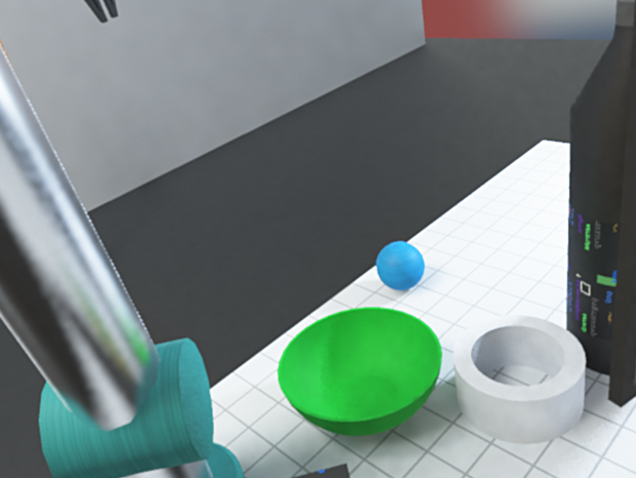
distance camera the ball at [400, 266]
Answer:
approx. 654mm
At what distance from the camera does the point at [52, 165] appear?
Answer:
approx. 290mm
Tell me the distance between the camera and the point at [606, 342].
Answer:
approx. 501mm
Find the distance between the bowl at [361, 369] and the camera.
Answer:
approx. 578mm
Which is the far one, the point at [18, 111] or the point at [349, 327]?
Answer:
the point at [349, 327]
